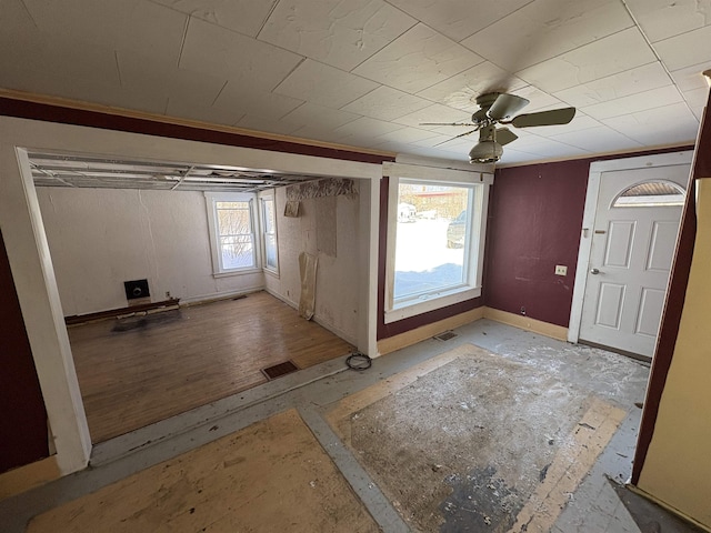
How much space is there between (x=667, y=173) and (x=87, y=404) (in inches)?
239

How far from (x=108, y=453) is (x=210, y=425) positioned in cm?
67

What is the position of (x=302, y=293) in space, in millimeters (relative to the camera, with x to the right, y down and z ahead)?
(-889, 458, 4758)

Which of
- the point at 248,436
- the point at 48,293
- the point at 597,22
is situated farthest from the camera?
the point at 248,436

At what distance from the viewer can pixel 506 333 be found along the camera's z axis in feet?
13.3

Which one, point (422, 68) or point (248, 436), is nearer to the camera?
point (422, 68)

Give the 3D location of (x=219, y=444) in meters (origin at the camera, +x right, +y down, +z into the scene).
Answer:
(-1.03, 1.35, 2.13)

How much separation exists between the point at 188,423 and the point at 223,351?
1.31 metres

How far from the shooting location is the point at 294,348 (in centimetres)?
368

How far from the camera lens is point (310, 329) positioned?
428 cm

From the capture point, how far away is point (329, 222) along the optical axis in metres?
3.94

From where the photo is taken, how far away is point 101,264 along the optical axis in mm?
4727

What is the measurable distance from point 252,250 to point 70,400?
463 centimetres

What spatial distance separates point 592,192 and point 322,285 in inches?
144

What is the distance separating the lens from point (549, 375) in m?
2.99

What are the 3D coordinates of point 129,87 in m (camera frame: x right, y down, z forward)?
(-1.20, -0.95, 1.50)

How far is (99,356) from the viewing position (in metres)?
3.47

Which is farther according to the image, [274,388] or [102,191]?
[102,191]

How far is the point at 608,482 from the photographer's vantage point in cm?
180

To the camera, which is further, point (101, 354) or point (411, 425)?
point (101, 354)

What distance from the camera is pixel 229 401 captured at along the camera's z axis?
2.62m

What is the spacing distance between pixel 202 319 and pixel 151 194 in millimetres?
2402

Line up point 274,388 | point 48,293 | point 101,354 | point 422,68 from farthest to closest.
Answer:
point 101,354
point 274,388
point 48,293
point 422,68
